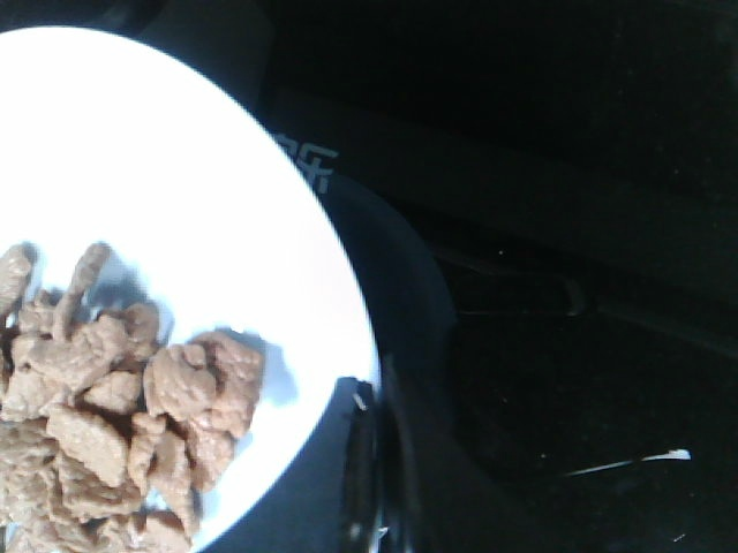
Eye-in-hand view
Query: How far into the scene is the spot at pixel (644, 214), counting from the camera?
Result: Approximately 165 mm.
Query: How far off is the spot at pixel (223, 153) from whoever took this picture?
Result: Roughly 123 mm from the viewpoint.
Query: how far apart the spot at pixel (305, 298) and the spot at pixel (223, 153)
Result: About 36 mm, straight-line.
Query: Measured from the camera, is the spot at pixel (305, 298) farther than the spot at pixel (698, 164)? Write 1 for yes and 0 for no.
Result: 0
